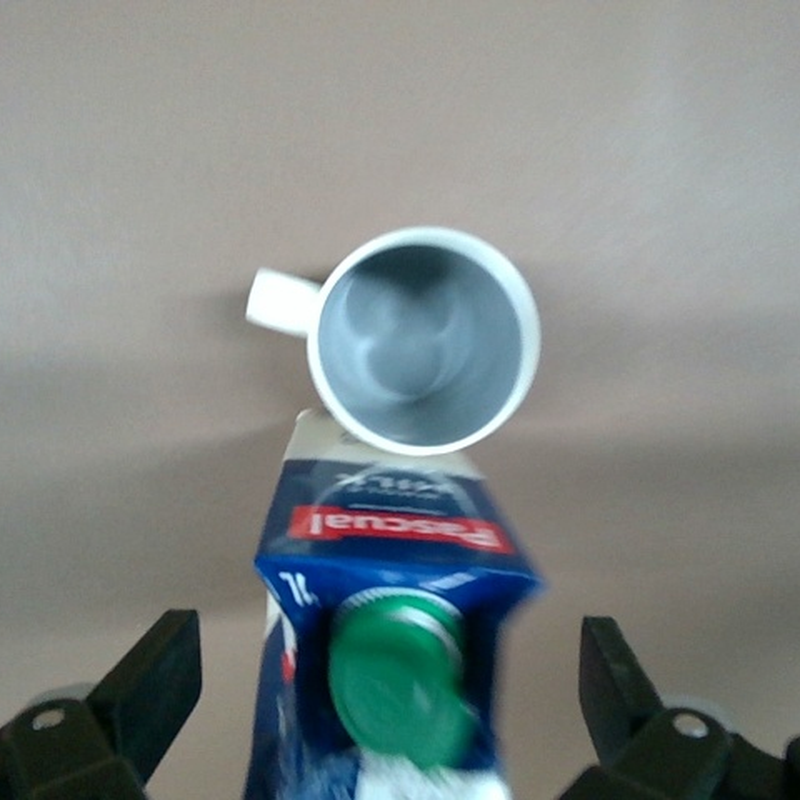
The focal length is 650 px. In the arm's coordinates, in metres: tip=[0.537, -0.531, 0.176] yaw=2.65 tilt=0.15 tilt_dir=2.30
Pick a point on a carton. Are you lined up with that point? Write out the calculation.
Carton: pixel (392, 675)
Spot straight below the gripper: (391, 651)
Gap right in the image ≈ 0.000 m
Gap up in the image ≈ 0.001 m
Image right, in the arm's axes = (cos(yaw), sin(yaw)) = (cos(2.65), sin(2.65)) = (-0.882, 0.472)
Image up, in the arm's axes = (-sin(yaw), cos(yaw)) = (-0.472, -0.882)
Move = gap right * image right + gap up * image up = 0.000 * (-0.882, 0.472) + 0.001 * (-0.472, -0.882) = (0.000, -0.001) m
Target = tip + move = (0.537, -0.531) + (0.000, -0.001) = (0.537, -0.532) m
Length of the move = sqrt(0.000^2 + (-0.001)^2) = 0.001 m
Lined up (within 0.02 m)? 0.001 < 0.02, so yes
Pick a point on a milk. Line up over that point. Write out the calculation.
Milk: pixel (395, 634)
Spot straight below the gripper: (391, 651)
Gap right in the image ≈ 0.001 m
Gap up in the image ≈ 0.009 m
Image right, in the arm's axes = (cos(yaw), sin(yaw)) = (cos(2.65), sin(2.65)) = (-0.882, 0.472)
Image up, in the arm's axes = (-sin(yaw), cos(yaw)) = (-0.472, -0.882)
Move = gap right * image right + gap up * image up = 0.001 * (-0.882, 0.472) + 0.009 * (-0.472, -0.882) = (-0.005, -0.007) m
Target = tip + move = (0.537, -0.531) + (-0.005, -0.007) = (0.532, -0.538) m
Length of the move = sqrt((-0.005)^2 + (-0.007)^2) = 0.009 m
Lined up before moving (within 0.02 m)? 0.009 < 0.02, so yes
